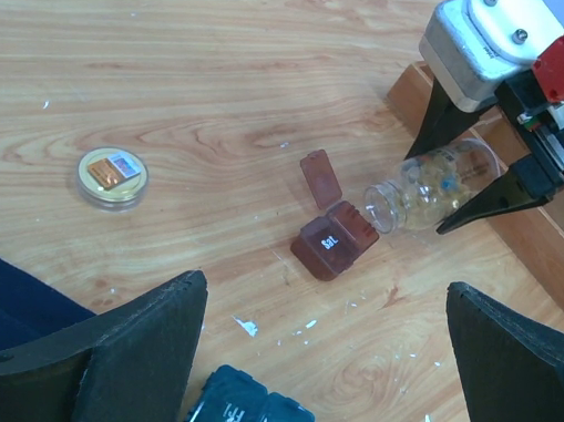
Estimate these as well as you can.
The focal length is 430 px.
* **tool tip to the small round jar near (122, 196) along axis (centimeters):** 9.4
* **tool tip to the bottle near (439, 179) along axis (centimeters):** 13.4
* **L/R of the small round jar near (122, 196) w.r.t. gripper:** left
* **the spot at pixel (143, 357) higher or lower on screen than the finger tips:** lower
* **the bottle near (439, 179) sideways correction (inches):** 2.9 right
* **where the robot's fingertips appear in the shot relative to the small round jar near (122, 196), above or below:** below
